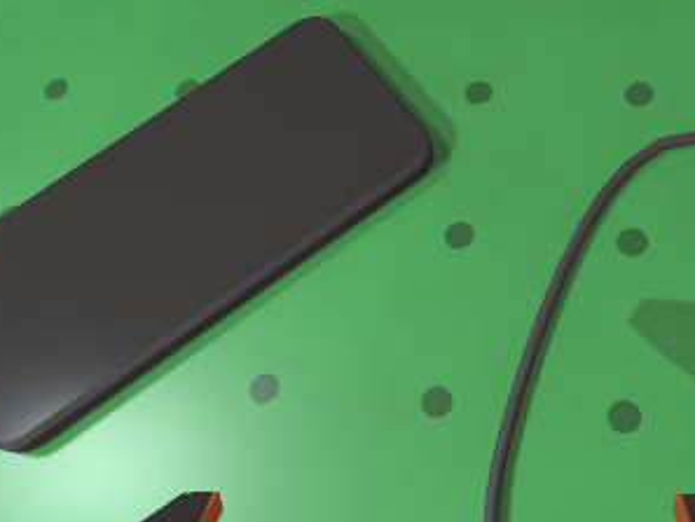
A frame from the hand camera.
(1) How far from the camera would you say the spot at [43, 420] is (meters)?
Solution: roughly 0.221 m
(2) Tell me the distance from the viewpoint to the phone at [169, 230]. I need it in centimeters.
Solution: roughly 23.5 cm
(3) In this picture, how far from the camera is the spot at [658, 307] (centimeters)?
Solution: roughly 18.7 cm
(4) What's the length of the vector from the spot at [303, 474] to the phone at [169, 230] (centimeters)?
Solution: roughly 8.5 cm
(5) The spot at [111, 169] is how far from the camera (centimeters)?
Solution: roughly 25.1 cm
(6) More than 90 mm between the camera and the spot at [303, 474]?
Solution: yes
